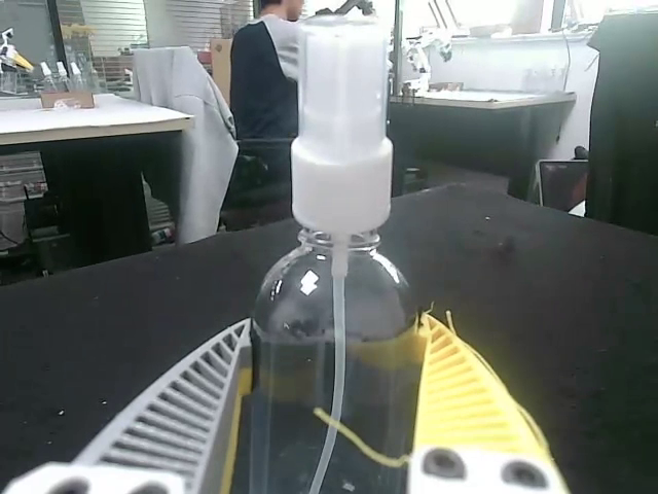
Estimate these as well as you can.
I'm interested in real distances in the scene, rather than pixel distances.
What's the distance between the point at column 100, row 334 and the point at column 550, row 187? 153.0 cm
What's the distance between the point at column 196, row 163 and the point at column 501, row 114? 144.9 cm
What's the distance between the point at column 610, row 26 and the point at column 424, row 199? 31.3 cm
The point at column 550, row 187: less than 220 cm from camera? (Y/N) Y
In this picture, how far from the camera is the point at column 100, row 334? 26.1 cm
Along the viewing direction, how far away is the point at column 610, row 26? 54.3 cm
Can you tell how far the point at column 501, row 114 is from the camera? 219.5 cm
